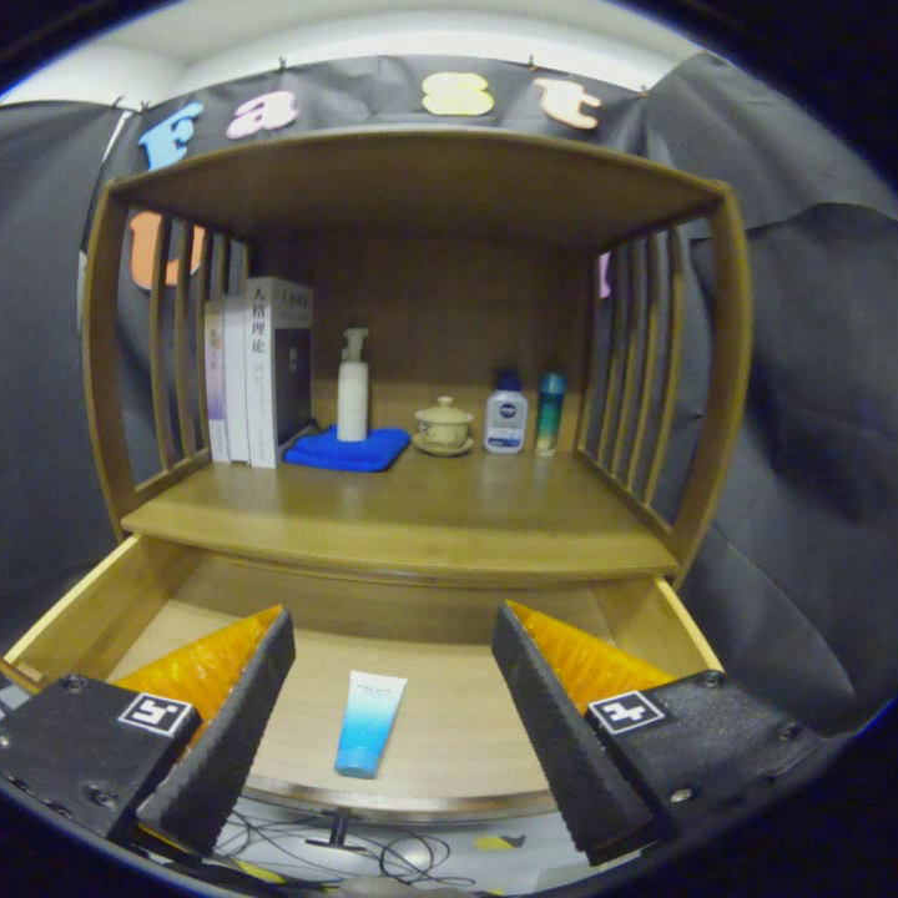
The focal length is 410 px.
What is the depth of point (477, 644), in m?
0.358
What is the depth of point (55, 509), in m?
0.942
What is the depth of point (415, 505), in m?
0.418
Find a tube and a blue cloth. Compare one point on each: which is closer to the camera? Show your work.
Tube: pixel (373, 690), depth ≈ 29.4 cm
Blue cloth: pixel (318, 450), depth ≈ 52.8 cm
Compare the depths: 29.4 < 52.8
Answer: tube
